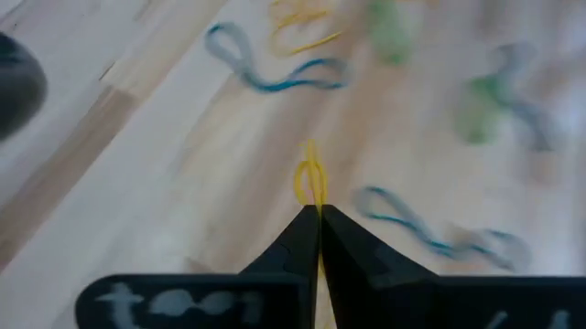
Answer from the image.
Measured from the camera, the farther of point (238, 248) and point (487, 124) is point (487, 124).
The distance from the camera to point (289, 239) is 77mm.
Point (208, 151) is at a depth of 227mm.
